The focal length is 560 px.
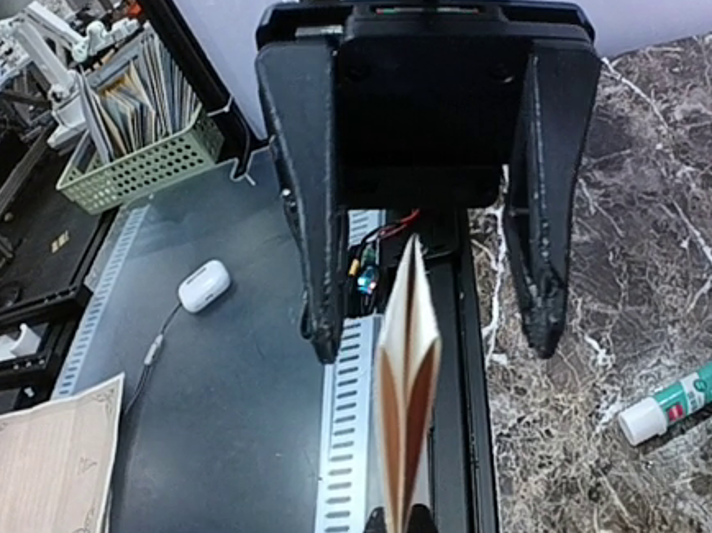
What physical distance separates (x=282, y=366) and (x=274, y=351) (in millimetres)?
22

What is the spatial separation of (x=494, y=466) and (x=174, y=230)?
1.714 ft

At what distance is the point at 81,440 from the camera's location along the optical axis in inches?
20.06

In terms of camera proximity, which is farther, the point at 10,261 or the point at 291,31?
the point at 10,261

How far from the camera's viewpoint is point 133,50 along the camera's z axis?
916 millimetres

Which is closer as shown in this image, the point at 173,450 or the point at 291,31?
the point at 291,31

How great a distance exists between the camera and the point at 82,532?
431 millimetres

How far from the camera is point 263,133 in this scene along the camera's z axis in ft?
2.506

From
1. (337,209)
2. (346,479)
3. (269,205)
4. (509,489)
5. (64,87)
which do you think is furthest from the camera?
(64,87)

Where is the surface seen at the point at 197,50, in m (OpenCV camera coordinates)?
(-0.207, -0.275, 0.668)

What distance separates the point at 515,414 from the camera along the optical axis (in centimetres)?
36.3

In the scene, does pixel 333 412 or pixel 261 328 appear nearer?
pixel 333 412

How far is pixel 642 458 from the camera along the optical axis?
0.302 metres

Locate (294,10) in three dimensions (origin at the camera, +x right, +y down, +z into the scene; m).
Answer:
(-0.019, -0.075, 0.154)

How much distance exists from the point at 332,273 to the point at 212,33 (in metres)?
0.638

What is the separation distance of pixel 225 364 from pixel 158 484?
0.127 metres

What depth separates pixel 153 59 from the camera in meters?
0.802

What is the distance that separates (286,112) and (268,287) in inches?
17.04

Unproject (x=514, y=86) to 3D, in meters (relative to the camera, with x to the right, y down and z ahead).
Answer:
(0.044, -0.051, 0.149)

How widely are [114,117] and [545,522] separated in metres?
0.789

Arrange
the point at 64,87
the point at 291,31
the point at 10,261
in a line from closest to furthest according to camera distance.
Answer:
1. the point at 291,31
2. the point at 64,87
3. the point at 10,261

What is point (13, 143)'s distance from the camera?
3.513m

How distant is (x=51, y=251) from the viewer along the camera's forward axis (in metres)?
2.758
